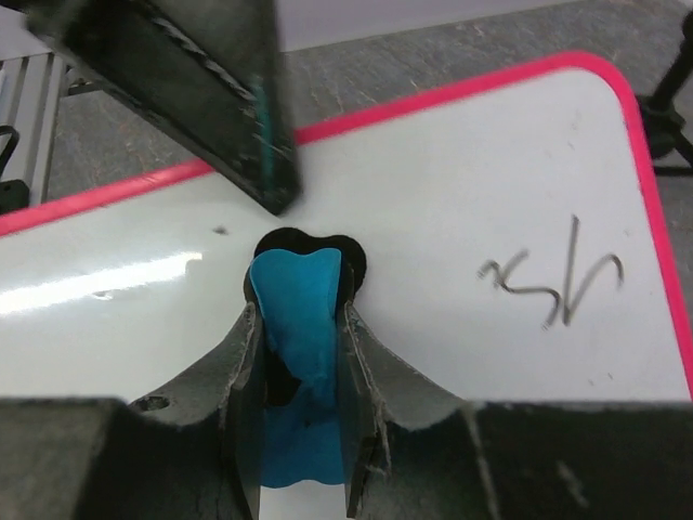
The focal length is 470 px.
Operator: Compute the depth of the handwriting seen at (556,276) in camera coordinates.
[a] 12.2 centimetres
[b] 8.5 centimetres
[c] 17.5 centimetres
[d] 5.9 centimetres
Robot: [c]
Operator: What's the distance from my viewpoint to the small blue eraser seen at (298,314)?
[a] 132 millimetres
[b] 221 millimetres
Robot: [a]
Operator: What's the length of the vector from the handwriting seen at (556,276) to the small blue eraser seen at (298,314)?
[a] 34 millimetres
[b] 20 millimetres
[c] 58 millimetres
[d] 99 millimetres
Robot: [d]
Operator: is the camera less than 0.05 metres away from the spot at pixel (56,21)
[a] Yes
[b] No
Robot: [b]
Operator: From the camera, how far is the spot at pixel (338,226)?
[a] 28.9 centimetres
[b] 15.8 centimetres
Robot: [b]
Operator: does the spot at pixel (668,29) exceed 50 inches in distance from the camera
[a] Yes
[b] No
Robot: [b]
